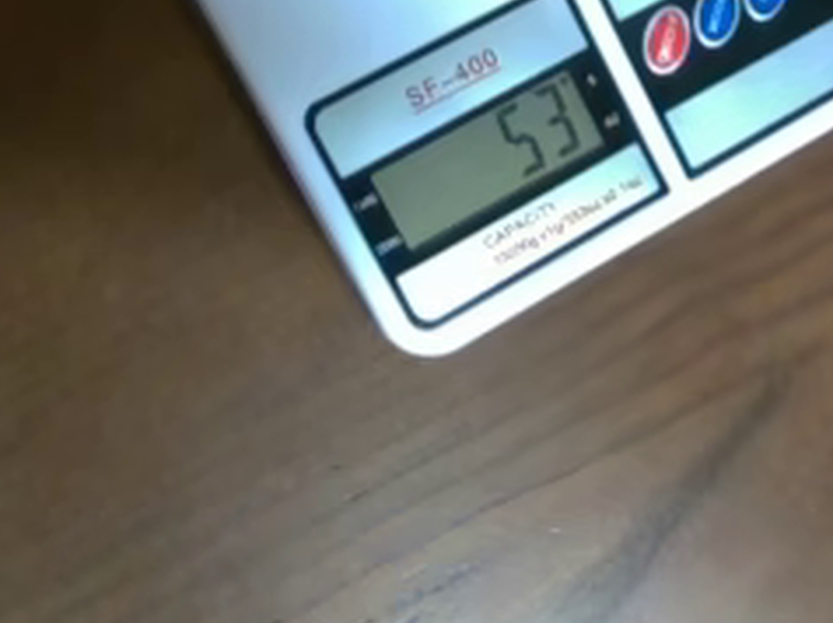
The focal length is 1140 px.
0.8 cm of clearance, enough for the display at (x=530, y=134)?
nope

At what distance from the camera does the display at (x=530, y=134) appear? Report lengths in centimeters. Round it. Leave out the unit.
25

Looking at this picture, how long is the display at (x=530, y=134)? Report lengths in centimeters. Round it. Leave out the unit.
5

